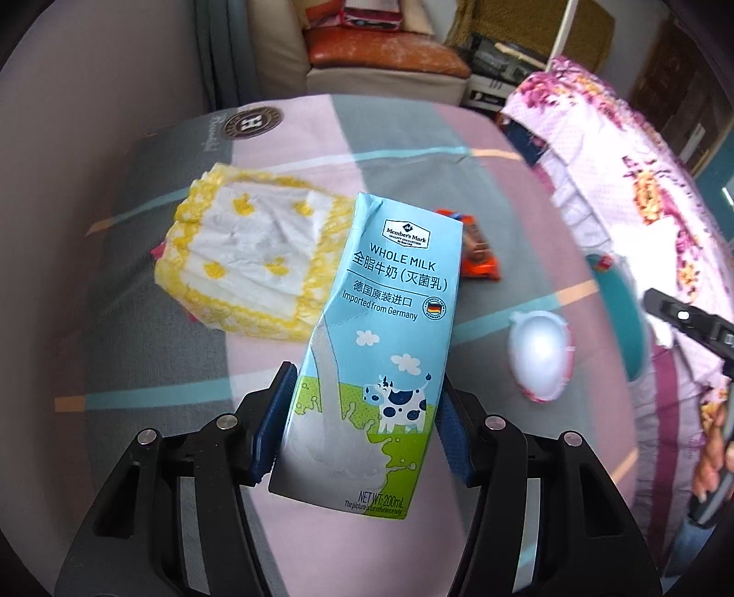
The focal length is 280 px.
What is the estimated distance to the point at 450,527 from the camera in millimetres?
142

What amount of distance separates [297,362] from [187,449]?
0.396 feet

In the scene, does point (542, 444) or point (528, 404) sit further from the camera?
point (528, 404)

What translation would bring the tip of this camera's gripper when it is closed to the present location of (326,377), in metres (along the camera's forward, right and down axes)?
(-0.041, -0.010, -0.009)

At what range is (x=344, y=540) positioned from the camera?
13.5cm

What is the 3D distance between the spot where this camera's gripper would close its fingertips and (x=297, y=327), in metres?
0.072

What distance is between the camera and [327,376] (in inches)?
3.53

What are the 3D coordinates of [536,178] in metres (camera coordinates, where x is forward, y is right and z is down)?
(0.305, 0.242, -0.164)

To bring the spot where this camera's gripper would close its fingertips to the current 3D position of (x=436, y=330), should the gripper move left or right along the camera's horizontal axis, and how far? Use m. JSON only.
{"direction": "right", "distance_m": 0.028}

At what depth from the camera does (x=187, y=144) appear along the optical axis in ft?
0.914

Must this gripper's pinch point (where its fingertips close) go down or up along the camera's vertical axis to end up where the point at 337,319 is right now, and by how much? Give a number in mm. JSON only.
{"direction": "up", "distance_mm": 28}

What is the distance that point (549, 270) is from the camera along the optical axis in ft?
0.784

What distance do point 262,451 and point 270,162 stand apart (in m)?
0.280

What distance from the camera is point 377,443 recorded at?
0.083 m

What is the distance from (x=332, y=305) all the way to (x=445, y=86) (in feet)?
3.874

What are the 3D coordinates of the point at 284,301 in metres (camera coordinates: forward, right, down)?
(0.187, -0.051, 0.001)

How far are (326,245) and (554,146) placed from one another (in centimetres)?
68.4

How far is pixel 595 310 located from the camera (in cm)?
22.7

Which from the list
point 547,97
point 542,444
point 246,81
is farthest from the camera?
point 246,81

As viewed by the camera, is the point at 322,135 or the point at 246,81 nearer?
the point at 322,135

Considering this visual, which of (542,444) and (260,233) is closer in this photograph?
(542,444)

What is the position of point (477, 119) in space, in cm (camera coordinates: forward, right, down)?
(35.6, 18.9, -28.7)

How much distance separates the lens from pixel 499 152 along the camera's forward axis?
1.039 ft

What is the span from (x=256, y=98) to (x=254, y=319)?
38.04 inches

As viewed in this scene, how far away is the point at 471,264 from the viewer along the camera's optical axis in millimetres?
208

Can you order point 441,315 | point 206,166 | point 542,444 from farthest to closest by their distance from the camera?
point 206,166
point 441,315
point 542,444

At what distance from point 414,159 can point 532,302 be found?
19.4 cm
